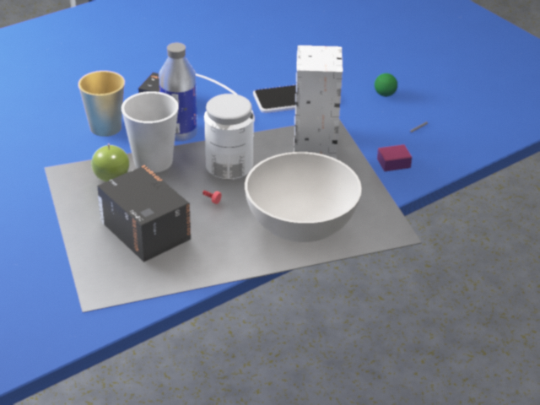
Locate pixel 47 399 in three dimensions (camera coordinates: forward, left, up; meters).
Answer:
(2.512, 0.526, -0.466)

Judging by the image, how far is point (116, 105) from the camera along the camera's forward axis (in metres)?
1.77

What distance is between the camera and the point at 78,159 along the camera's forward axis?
1756mm

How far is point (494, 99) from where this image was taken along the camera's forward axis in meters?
1.93

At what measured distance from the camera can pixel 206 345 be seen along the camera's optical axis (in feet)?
8.72

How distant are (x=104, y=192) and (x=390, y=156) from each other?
1.561ft

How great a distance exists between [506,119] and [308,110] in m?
0.42

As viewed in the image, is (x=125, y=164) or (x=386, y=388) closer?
(x=125, y=164)

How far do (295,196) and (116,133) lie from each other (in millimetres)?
355

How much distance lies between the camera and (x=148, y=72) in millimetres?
1974

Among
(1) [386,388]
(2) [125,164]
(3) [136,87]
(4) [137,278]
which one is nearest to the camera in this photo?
(4) [137,278]

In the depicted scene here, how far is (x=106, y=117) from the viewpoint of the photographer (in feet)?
5.84

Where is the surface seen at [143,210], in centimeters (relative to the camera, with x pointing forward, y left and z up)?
(153.8, 18.3, -1.2)

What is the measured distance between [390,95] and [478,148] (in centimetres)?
20.4

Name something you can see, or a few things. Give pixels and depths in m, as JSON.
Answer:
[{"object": "box", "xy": [144, 213], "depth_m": 1.534}, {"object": "cup", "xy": [151, 135], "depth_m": 1.671}]

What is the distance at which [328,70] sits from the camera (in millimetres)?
1604

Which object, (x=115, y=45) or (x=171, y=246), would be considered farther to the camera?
(x=115, y=45)

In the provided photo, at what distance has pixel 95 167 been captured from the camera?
5.503 ft
